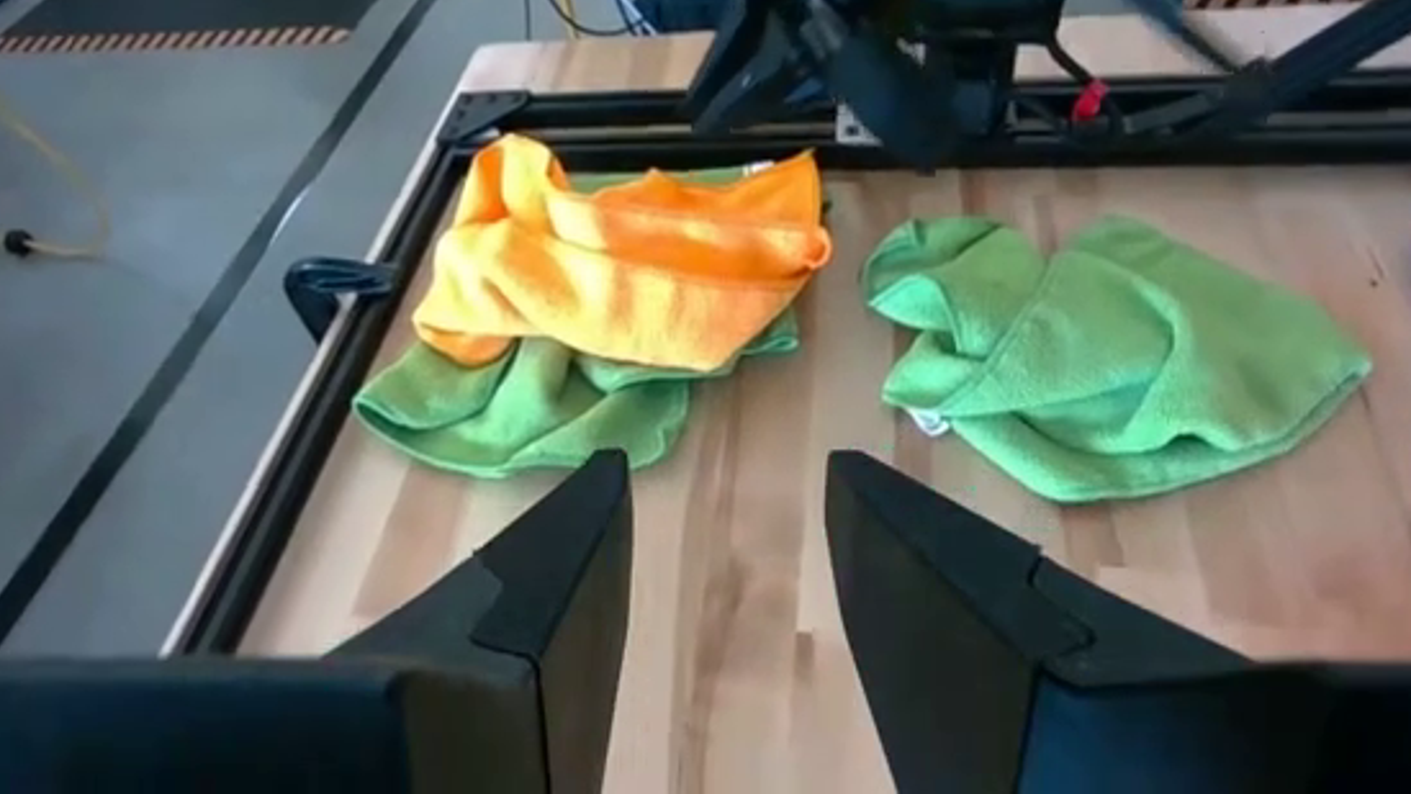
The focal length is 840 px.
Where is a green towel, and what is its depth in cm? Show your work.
Pixel: (1124, 368)
Endpoints: (903, 359), (1368, 359)
Size in the image = 1368 − 903 = 465 px
Physical size ≈ 22.2 cm
Depth = focal length × physical size ÷ size in the image = 840 × 22.2 ÷ 465 = 40.1 cm
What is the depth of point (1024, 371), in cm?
39.9
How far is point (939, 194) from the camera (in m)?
0.549
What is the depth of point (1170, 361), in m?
0.388
